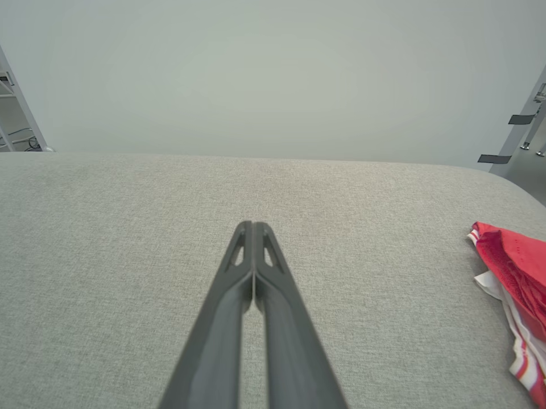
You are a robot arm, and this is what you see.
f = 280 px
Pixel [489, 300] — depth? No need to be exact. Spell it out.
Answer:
twenty-seven centimetres
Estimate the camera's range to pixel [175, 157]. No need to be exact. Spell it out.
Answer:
forty-eight centimetres
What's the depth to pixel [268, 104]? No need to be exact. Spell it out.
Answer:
sixty-three centimetres
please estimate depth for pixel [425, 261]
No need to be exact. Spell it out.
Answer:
thirty centimetres
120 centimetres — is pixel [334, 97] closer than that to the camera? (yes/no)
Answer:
yes
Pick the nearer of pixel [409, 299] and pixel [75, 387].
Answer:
pixel [75, 387]
